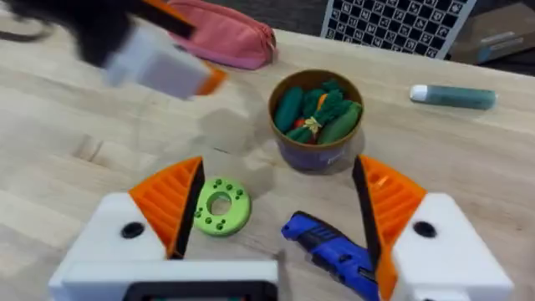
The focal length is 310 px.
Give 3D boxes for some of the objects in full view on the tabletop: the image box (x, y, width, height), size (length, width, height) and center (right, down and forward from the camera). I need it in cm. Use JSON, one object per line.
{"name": "round cardboard bowl", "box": [268, 69, 96, 102], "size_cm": [14.1, 13.9, 9.4], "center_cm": [7.6, -3.9, 48.6]}
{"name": "green plastic ring", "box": [194, 177, 57, 59], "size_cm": [8.6, 7.9, 2.2], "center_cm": [-6.5, 8.8, 46.7]}
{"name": "green marker", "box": [410, 84, 87, 26], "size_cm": [13.7, 2.7, 2.8], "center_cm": [32.1, -9.1, 53.2]}

